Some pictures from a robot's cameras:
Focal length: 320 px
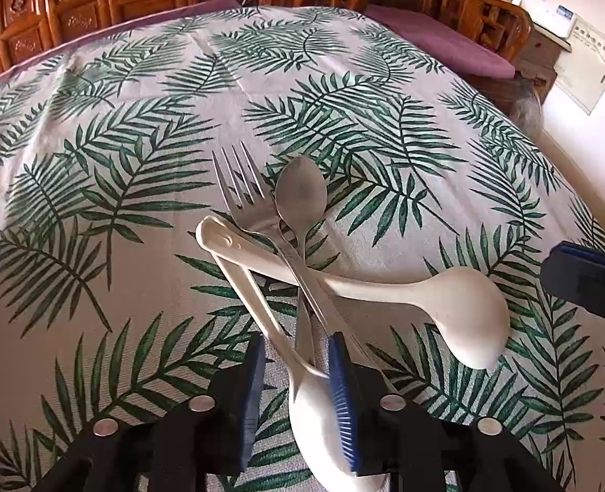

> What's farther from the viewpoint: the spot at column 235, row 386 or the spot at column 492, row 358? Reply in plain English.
Of the spot at column 235, row 386 and the spot at column 492, row 358, the one with the larger depth is the spot at column 492, row 358.
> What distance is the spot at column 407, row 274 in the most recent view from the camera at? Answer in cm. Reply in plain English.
The scene depth at the spot at column 407, row 274 in the most recent view is 16.6 centimetres.
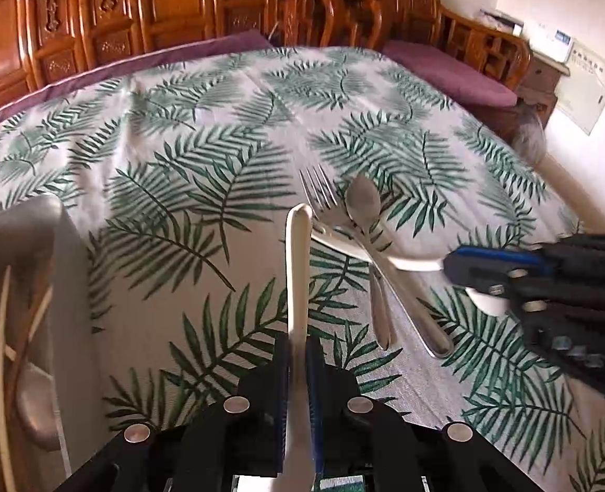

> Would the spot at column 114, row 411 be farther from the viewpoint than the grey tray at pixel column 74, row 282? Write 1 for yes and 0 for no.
0
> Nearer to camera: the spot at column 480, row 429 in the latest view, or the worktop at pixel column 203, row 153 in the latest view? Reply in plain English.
Comparing the spot at column 480, row 429 in the latest view and the worktop at pixel column 203, row 153 in the latest view, the smaller distance from the camera belongs to the spot at column 480, row 429 in the latest view.
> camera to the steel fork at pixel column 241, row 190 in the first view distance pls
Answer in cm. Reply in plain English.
In camera coordinates, the steel fork at pixel column 241, row 190 in the first view has a depth of 18.7 centimetres.
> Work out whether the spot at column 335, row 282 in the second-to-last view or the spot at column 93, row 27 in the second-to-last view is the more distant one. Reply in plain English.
Of the spot at column 335, row 282 in the second-to-last view and the spot at column 93, row 27 in the second-to-last view, the one farther from the camera is the spot at column 93, row 27 in the second-to-last view.
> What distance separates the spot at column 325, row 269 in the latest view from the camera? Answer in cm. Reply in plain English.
The spot at column 325, row 269 in the latest view appears at a camera distance of 21.8 centimetres.
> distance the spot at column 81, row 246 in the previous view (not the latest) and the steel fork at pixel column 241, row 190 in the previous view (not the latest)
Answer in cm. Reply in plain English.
In the real scene, the spot at column 81, row 246 in the previous view (not the latest) and the steel fork at pixel column 241, row 190 in the previous view (not the latest) are separated by 10.2 centimetres, point to point.
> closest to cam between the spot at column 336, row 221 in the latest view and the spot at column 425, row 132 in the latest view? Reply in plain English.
Checking the spot at column 336, row 221 in the latest view against the spot at column 425, row 132 in the latest view, the one with less depth is the spot at column 336, row 221 in the latest view.
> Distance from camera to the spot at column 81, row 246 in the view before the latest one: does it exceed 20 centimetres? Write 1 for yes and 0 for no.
0
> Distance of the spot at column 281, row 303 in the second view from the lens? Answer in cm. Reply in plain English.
From the lens, the spot at column 281, row 303 in the second view is about 19.8 centimetres away.
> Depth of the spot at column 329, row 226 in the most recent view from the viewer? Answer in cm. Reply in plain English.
The spot at column 329, row 226 in the most recent view sits 24.0 centimetres from the camera.
